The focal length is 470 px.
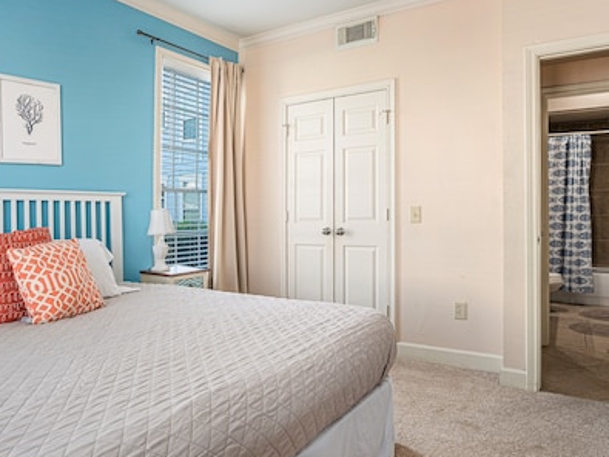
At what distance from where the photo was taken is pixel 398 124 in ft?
12.3

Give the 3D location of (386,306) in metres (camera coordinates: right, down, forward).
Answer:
(0.63, 0.61, 3.82)

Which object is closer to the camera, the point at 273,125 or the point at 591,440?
the point at 591,440

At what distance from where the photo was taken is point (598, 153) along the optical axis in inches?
260

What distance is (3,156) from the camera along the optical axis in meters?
2.58

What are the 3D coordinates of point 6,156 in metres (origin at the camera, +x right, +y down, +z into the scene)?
(-1.73, -0.41, 2.59)

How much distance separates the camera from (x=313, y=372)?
5.06ft

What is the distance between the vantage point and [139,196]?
3443 mm

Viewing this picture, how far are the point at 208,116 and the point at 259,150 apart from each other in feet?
1.87

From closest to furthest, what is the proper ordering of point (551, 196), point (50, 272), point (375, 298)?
point (50, 272), point (375, 298), point (551, 196)

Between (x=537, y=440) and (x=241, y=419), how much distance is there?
187 centimetres

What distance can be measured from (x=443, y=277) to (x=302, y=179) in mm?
1403

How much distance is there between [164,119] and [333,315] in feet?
7.90

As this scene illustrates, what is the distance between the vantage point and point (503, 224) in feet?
10.6

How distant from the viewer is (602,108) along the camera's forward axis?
5940 mm

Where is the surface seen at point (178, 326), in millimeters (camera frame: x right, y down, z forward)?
(-513, 393, 1877)

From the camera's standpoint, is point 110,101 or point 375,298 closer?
point 110,101

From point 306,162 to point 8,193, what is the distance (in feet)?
7.68

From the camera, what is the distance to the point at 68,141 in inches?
116

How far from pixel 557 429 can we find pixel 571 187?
482 centimetres

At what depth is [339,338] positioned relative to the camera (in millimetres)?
1811

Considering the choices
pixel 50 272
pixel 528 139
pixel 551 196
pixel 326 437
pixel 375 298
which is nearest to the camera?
pixel 326 437

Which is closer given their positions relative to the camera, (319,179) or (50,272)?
(50,272)
